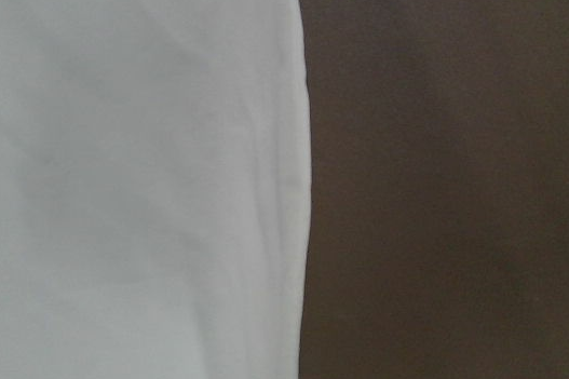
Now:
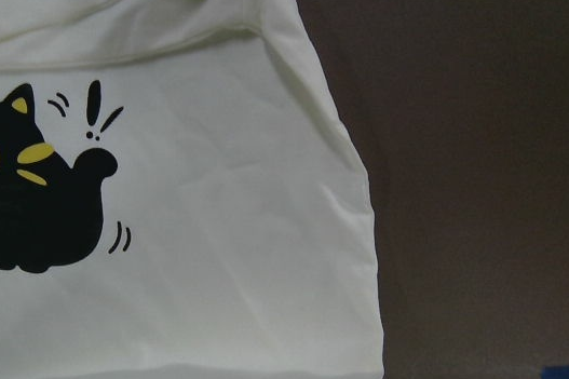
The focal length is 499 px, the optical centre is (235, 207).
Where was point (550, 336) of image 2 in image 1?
out of view
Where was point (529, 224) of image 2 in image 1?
out of view
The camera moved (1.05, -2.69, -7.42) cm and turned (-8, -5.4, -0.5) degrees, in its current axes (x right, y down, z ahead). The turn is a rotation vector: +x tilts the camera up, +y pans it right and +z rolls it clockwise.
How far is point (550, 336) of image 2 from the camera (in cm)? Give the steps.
Same point in image 1: out of view, so can't triangulate
Depth by eye ≈ 25.9 cm
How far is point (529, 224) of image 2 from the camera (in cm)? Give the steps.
Same point in image 1: out of view, so can't triangulate
Depth by eye ≈ 25.7 cm
